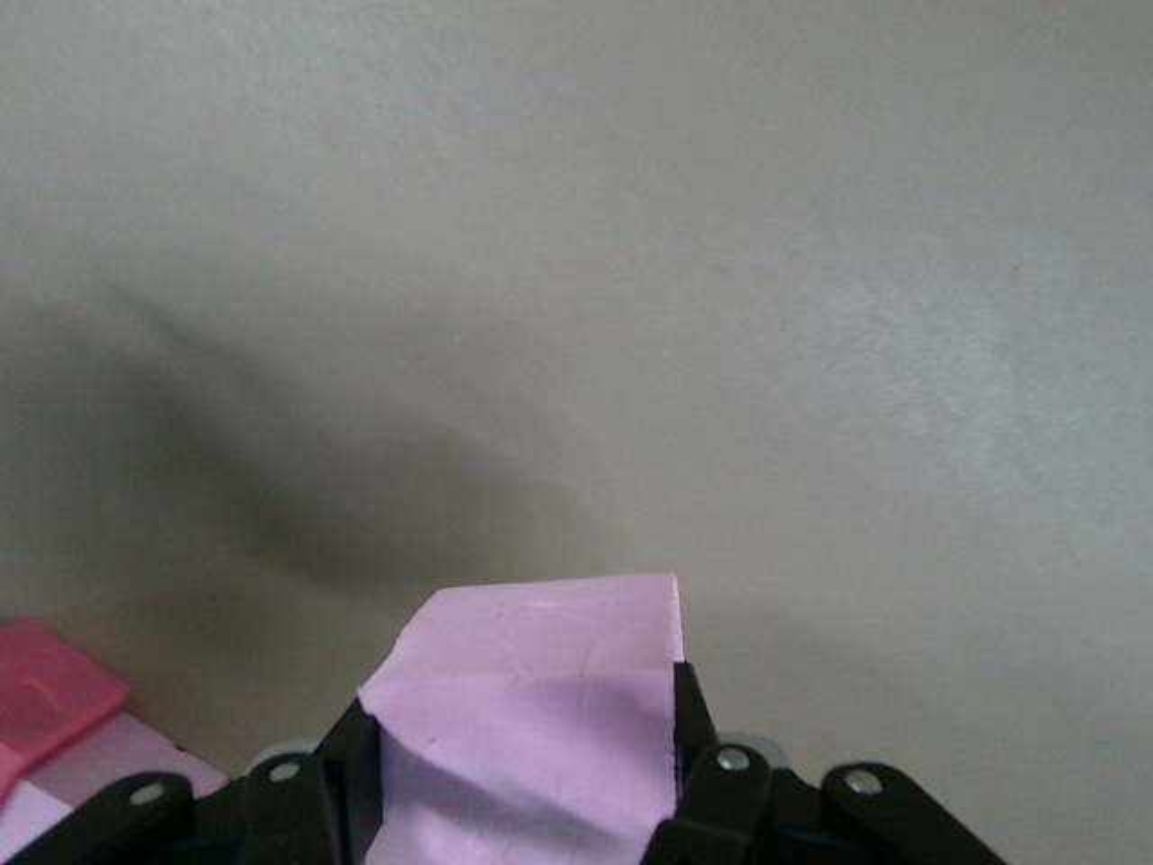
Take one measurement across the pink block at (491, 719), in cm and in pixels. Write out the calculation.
Actual size ~ 5.4 cm
Edge pixels: (379, 719), (672, 719)
Size in the image = 672 - 379 = 293 px
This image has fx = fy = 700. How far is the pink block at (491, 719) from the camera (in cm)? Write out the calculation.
Distance = focal length * actual size / size in the image = 700 * 5.4 / 293 = 12.9 cm
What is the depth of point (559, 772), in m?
0.12
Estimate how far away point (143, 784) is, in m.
0.10
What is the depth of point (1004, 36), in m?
0.25
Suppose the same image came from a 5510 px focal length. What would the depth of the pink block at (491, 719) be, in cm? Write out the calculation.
Distance = focal length * actual size / size in the image = 5510 * 5.4 / 293 = 101.5 cm
